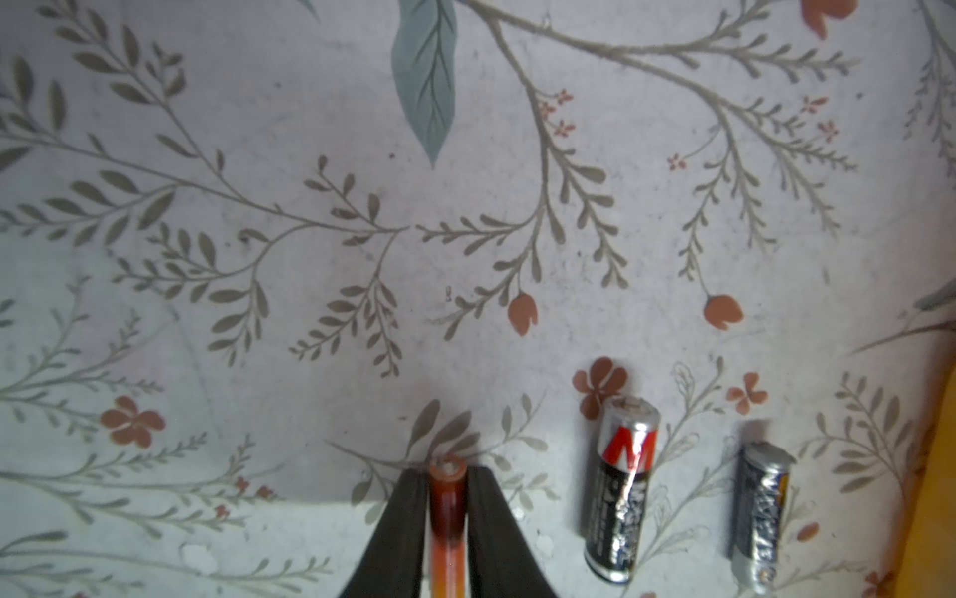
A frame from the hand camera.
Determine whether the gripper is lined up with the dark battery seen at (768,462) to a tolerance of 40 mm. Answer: no
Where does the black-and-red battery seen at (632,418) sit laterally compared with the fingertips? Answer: right: 47 mm
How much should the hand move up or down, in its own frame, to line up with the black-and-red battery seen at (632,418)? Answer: up: 21 mm
